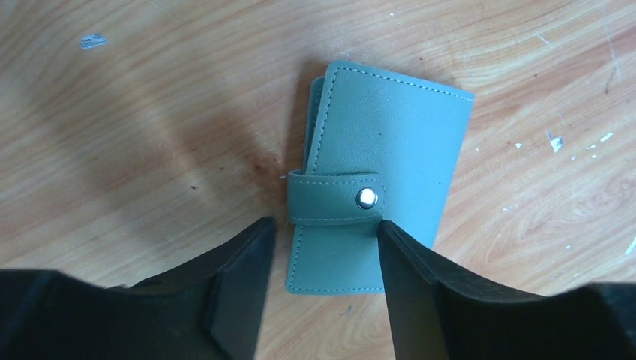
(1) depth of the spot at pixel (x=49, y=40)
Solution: 105 millimeters.
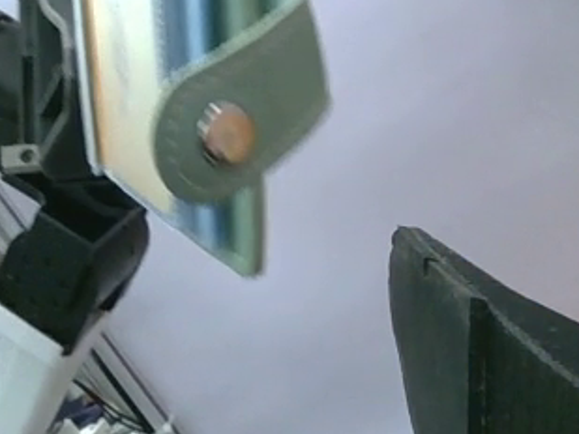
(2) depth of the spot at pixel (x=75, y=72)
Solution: 285 millimeters.
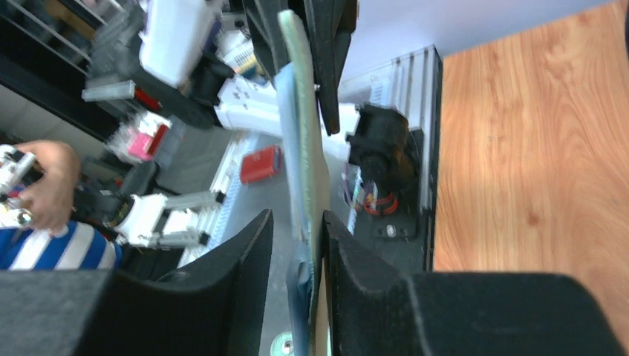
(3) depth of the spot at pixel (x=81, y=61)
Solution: 3684 millimeters.
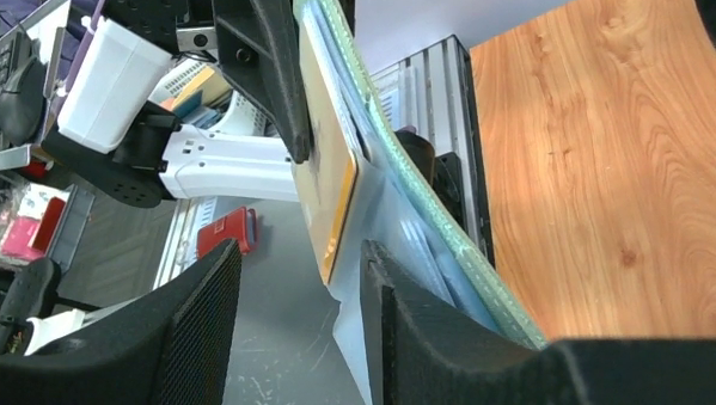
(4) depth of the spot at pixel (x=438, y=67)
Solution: 711 millimeters.
